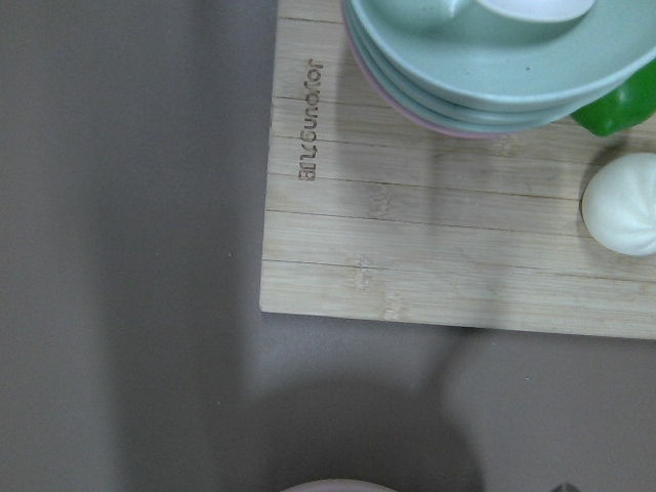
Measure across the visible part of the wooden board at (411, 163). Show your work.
Real size ≈ 19.8 cm
Opposite edges: (269, 154), (590, 176)
Apparent size = sqrt((590 - 269)^2 + (176 - 154)^2) = 322 px
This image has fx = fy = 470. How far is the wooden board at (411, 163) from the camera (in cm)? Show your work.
Depth = focal length * real size / apparent size = 470 * 19.8 / 322 = 28.9 cm
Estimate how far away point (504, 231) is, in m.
0.296
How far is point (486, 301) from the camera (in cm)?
30.1
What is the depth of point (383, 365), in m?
0.322
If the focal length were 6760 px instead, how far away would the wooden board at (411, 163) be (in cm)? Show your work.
Depth = focal length * real size / apparent size = 6760 * 19.8 / 322 = 415.7 cm
